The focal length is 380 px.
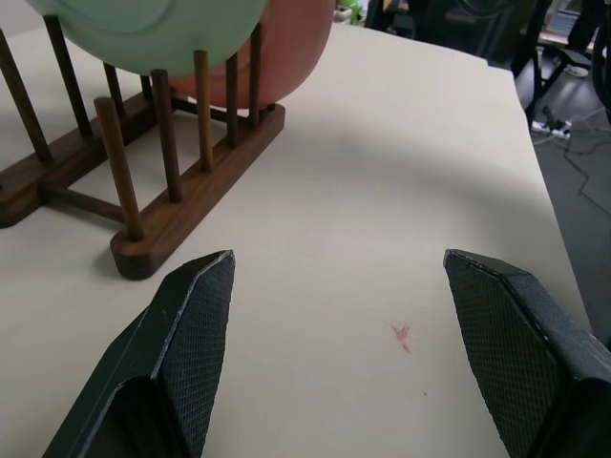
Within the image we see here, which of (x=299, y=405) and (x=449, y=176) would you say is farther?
(x=449, y=176)

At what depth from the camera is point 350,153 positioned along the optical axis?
32.9cm

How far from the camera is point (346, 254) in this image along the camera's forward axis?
0.236 metres

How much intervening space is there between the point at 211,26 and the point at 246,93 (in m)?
0.093

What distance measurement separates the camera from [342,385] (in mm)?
171

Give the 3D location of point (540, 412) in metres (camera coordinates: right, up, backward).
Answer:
(0.040, -0.031, -0.063)

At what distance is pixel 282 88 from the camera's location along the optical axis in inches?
11.95

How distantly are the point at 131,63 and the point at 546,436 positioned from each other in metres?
0.263

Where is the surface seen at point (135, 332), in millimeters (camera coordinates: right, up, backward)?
(-29, -18, -64)

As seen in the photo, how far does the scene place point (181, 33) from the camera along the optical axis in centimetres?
20.3

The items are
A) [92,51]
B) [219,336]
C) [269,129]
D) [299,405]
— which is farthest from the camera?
[269,129]

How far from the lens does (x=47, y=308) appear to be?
181mm

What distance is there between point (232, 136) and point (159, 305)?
0.736 feet

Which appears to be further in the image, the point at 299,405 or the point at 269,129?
the point at 269,129

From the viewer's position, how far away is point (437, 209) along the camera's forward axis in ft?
0.933

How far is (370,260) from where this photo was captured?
0.235m

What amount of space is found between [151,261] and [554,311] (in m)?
0.185
